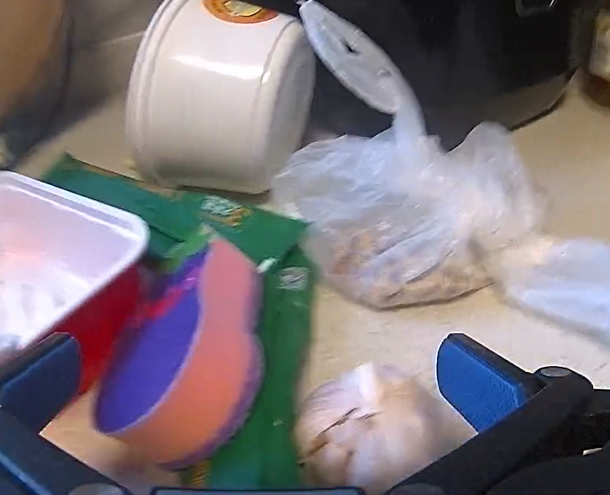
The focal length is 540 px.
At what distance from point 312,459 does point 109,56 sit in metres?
0.543

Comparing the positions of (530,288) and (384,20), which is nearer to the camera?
(530,288)

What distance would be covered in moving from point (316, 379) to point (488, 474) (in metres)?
0.172

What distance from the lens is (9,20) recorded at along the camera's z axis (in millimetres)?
397

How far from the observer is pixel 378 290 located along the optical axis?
0.261 metres

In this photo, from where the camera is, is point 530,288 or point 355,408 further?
point 530,288

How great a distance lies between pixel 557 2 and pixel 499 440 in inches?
14.91

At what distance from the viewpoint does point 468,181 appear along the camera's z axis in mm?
254

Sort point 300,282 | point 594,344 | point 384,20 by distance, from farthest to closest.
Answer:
point 384,20 > point 300,282 > point 594,344

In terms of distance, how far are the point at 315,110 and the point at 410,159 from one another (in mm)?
192

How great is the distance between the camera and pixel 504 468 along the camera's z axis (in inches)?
2.60

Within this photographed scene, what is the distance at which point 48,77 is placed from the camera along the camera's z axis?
0.453 m

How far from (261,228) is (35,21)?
302mm

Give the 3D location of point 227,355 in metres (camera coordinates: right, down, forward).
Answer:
(-0.026, 0.037, 0.181)

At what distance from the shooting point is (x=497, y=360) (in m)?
0.115

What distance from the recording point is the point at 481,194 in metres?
0.251

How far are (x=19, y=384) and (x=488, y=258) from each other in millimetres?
213

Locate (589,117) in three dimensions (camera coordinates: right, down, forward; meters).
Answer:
(0.249, -0.107, 0.419)

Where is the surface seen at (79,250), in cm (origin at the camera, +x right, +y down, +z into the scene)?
(-11.9, 0.2, 27.3)

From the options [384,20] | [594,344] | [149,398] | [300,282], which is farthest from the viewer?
[384,20]

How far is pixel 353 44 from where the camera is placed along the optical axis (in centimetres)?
26.3

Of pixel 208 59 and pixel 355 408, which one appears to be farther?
pixel 208 59

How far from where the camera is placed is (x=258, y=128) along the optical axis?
29.9 centimetres
